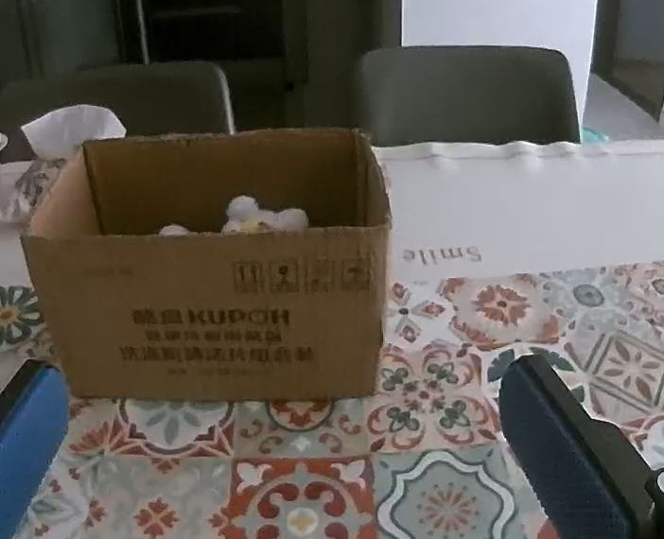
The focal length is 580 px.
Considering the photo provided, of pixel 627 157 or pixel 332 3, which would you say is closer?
pixel 627 157

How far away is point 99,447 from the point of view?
0.381 m

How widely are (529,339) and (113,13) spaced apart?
1.503 m

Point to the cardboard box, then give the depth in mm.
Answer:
(215, 305), 360 mm

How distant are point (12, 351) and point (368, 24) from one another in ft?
4.891

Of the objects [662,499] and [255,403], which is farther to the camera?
[255,403]

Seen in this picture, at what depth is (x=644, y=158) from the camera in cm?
76.1

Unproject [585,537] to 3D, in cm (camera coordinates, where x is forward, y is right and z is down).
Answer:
(8.1, 4.1, 4.4)

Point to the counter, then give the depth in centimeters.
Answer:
(602, 194), 67.6 centimeters

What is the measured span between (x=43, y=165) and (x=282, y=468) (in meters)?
0.463

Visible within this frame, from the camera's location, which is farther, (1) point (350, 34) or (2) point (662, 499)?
(1) point (350, 34)

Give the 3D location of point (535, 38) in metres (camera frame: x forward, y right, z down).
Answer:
(1.503, 0.596, -0.642)

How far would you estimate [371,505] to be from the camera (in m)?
0.353

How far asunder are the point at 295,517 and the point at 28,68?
169.8cm

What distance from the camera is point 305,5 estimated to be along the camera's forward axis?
1.620m

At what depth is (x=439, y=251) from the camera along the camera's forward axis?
1.910ft

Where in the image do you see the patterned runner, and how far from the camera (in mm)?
[301, 504], 354 mm

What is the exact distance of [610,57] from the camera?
3177 mm

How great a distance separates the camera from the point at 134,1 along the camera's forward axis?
4.749 ft

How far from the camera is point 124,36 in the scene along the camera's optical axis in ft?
4.937
